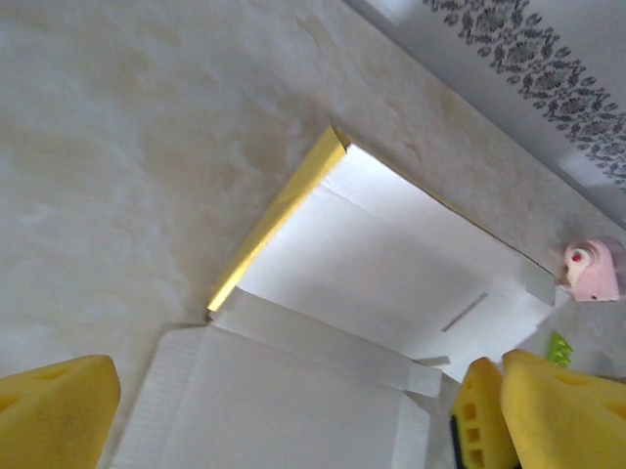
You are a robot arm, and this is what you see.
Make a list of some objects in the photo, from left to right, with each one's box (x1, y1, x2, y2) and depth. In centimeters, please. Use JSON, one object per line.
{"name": "open white cardboard box", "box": [113, 129, 555, 469], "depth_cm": 27.7}
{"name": "yellow toy", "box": [451, 358, 519, 469], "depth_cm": 20.6}
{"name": "pink toy", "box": [560, 237, 626, 302], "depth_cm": 50.6}

